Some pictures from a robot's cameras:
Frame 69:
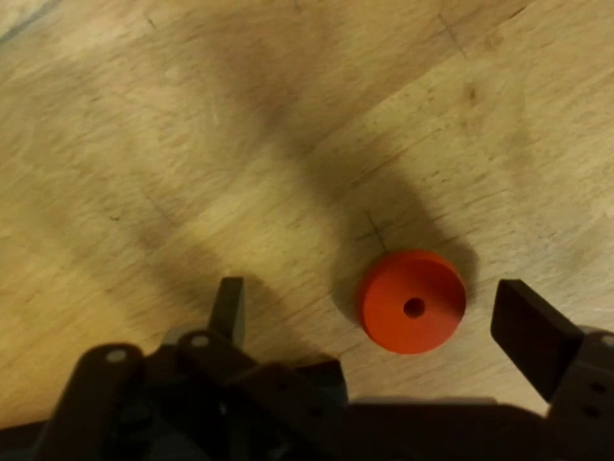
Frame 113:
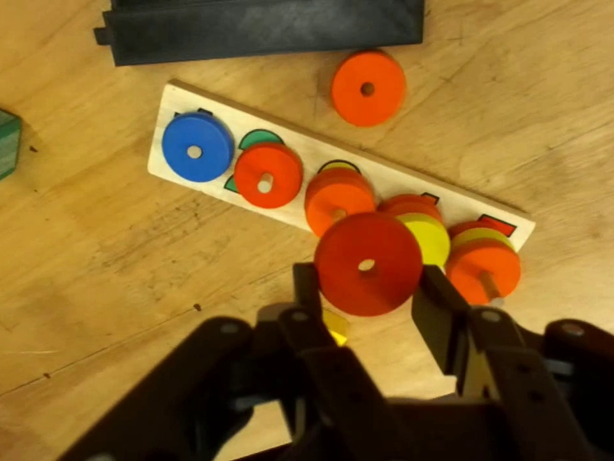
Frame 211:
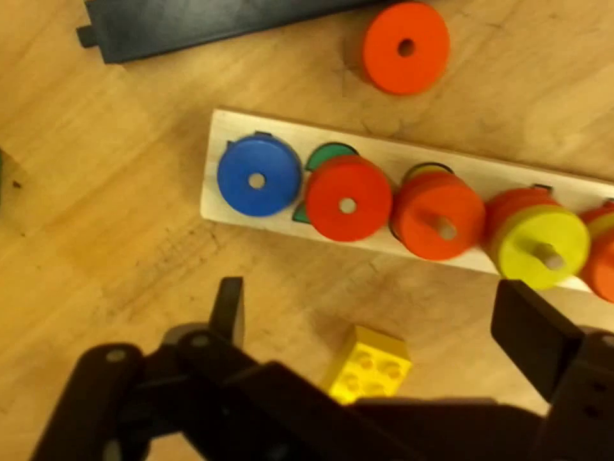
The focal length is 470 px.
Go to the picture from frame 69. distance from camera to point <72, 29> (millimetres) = 130
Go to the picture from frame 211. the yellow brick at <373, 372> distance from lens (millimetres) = 255
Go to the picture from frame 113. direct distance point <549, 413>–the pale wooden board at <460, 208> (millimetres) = 192
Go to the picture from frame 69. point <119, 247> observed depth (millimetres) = 151
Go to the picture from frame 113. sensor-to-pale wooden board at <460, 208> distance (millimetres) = 268
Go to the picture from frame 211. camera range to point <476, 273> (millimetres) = 254
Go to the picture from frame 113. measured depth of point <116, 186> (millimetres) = 282
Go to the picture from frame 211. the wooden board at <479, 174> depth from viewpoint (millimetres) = 221
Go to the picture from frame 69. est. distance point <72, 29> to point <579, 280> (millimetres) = 183
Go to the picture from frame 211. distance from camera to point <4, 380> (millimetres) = 282
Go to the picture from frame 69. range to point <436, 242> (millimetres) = 160
